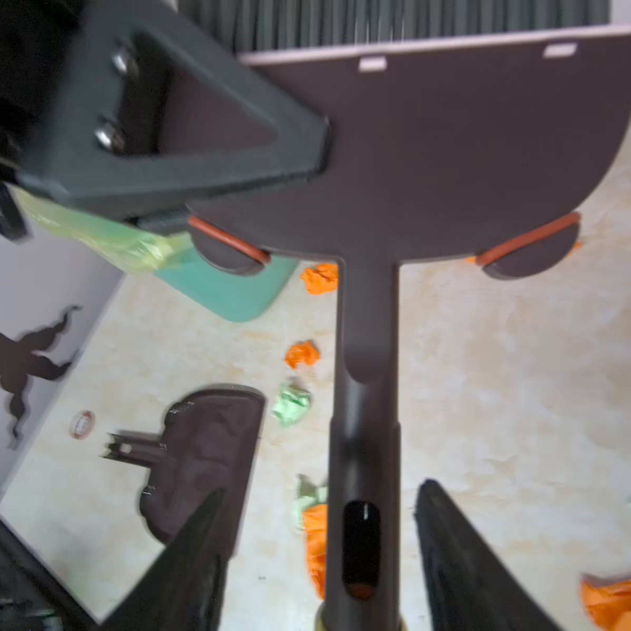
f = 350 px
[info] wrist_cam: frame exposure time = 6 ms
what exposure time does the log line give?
the log gives an exposure time of 6 ms.
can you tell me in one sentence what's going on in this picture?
a gripper is holding a dark brown brush above a pale floor scattered with crumpled orange and green scraps, with a dark dustpan and a green bin nearby.
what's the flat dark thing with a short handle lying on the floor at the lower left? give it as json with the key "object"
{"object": "dustpan"}
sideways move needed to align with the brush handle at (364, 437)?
1.3 centimetres right
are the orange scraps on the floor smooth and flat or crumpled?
crumpled up
